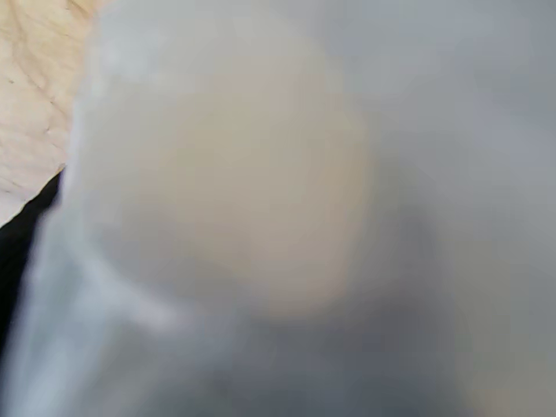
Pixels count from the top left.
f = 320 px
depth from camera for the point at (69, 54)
133 mm
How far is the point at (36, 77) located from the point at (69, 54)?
35 mm
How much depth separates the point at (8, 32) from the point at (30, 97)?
43 mm
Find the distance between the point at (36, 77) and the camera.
151 mm
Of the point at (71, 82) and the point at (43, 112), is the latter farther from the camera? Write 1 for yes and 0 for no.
1
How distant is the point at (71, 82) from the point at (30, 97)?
38 mm
